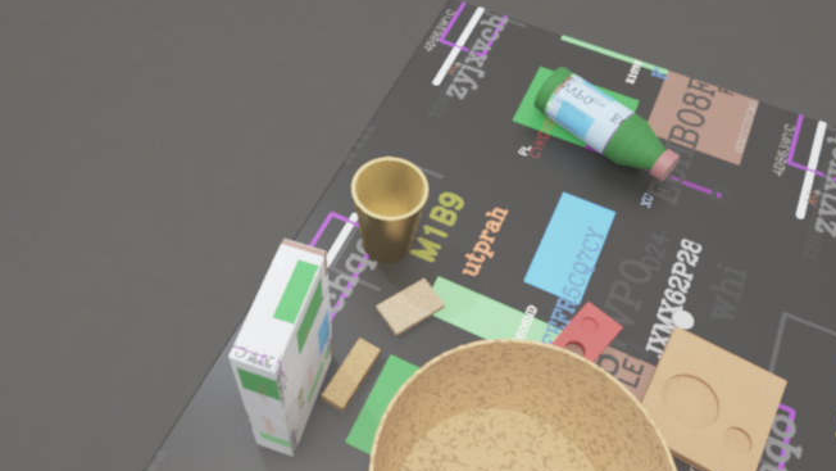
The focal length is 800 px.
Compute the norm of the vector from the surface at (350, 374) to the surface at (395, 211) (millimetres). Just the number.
170
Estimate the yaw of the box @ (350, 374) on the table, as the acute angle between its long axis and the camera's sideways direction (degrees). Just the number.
61
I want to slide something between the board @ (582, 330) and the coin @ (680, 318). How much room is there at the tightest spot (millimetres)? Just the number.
51
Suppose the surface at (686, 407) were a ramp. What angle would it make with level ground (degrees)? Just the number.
0
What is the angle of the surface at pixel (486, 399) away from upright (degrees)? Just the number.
24
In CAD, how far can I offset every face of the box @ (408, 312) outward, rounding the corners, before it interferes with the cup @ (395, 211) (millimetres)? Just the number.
31
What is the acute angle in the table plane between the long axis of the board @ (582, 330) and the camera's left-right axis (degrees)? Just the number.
49
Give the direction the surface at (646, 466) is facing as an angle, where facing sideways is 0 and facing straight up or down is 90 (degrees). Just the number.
5
